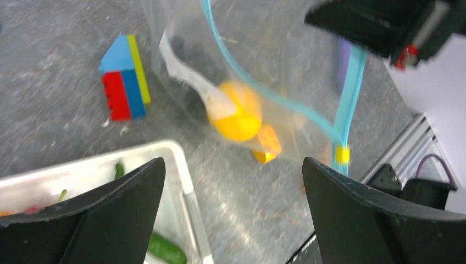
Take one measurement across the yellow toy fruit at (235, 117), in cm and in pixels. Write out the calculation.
Real size ≈ 6.8 cm
Edges: (226, 139), (248, 86)
Size in pixels = √((248 − 226)² + (139 − 86)²) = 57 px
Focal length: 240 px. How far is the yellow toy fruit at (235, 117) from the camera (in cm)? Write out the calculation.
Depth = focal length × real size ÷ size in pixels = 240 × 6.8 ÷ 57 = 28.6 cm
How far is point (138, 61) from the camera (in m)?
0.321
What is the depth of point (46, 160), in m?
0.292
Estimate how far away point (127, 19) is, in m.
0.351
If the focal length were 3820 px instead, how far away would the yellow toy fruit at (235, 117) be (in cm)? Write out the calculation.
Depth = focal length × real size ÷ size in pixels = 3820 × 6.8 ÷ 57 = 455.7 cm
